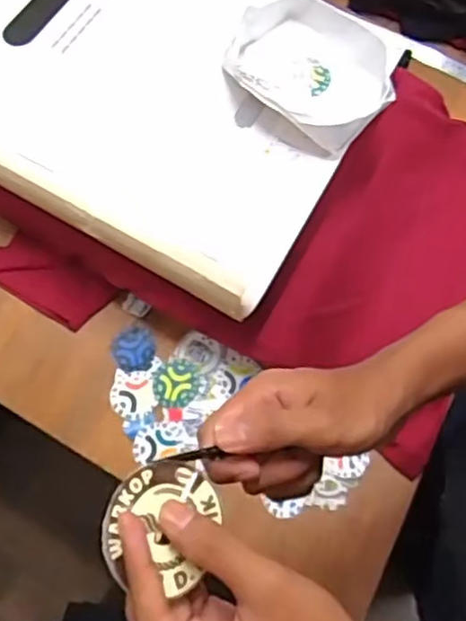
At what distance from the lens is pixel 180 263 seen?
686mm

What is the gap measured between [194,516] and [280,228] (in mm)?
391

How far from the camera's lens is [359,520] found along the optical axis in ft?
2.498

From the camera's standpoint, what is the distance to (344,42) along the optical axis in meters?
0.726

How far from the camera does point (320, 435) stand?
14.96 inches

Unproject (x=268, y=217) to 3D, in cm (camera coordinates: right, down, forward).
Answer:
(3.9, -10.2, 69.7)

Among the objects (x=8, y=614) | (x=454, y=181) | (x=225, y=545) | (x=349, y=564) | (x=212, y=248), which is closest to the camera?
(x=225, y=545)

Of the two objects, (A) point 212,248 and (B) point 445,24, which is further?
(B) point 445,24

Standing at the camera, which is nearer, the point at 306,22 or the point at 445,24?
the point at 306,22

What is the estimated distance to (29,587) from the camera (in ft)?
5.023

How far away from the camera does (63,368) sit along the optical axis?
81.0 cm

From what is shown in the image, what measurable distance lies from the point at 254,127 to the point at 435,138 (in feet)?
0.939

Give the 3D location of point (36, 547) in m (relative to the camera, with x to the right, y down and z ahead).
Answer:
(-0.432, 0.506, 1.560)

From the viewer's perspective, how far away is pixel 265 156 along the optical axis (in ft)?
2.348

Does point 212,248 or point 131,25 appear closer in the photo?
point 212,248

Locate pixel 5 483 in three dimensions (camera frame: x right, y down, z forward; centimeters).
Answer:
(-50.9, 37.4, 156.5)

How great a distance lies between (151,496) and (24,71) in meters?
0.576

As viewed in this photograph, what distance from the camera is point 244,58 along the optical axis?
728mm

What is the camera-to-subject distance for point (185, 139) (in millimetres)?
722

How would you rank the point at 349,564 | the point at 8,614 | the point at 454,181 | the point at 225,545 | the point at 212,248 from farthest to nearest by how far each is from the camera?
the point at 8,614 → the point at 454,181 → the point at 349,564 → the point at 212,248 → the point at 225,545

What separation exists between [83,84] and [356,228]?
366 millimetres

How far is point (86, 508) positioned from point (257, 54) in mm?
1208

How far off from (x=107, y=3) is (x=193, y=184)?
27.8 cm
